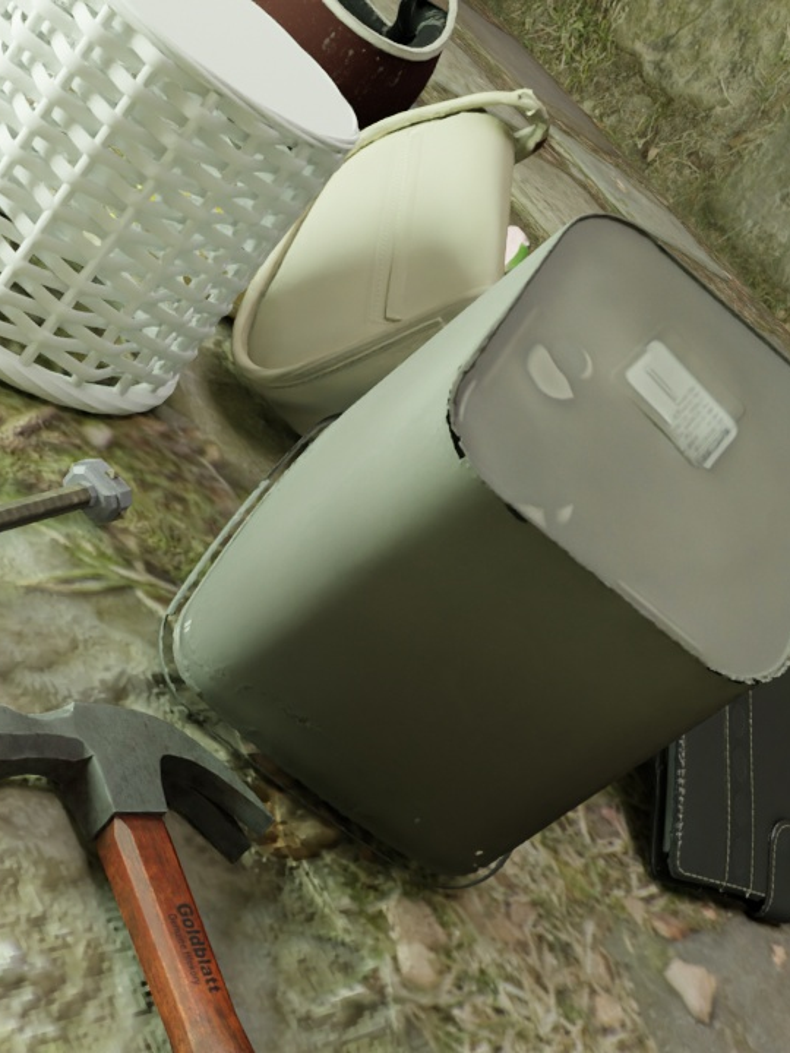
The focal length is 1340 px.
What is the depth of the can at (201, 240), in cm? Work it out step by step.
Edges: (111, 248), (274, 248)
Real size ≈ 10.6 cm
Apparent size = 274 - 111 = 163 px
Distance = focal length * real size / apparent size = 1340 * 10.6 / 163 = 87.1 cm
